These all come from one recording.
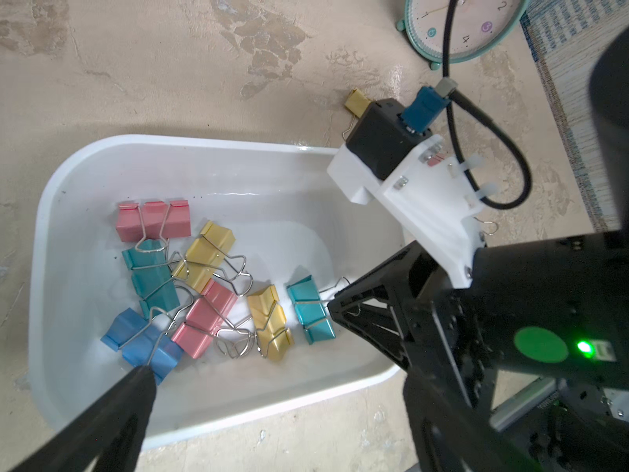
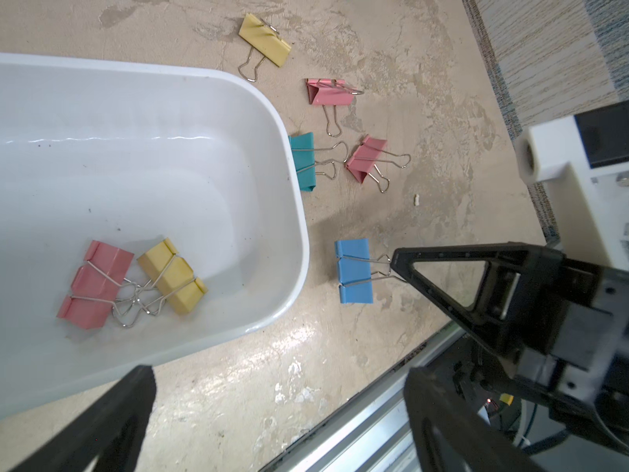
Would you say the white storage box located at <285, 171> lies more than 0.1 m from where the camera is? Yes.
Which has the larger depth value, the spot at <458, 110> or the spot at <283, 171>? spot at <458, 110>
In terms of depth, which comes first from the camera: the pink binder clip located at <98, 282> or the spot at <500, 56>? pink binder clip located at <98, 282>
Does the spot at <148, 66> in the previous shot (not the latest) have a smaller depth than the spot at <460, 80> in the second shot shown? Yes.
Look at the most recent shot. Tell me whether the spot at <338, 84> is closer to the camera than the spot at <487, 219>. Yes.
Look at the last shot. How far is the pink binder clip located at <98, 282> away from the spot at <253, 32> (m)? 0.240
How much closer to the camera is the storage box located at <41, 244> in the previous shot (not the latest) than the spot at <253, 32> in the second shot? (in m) 0.126
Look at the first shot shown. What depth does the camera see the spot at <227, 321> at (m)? 0.205
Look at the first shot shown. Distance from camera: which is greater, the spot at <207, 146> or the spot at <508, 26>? spot at <508, 26>
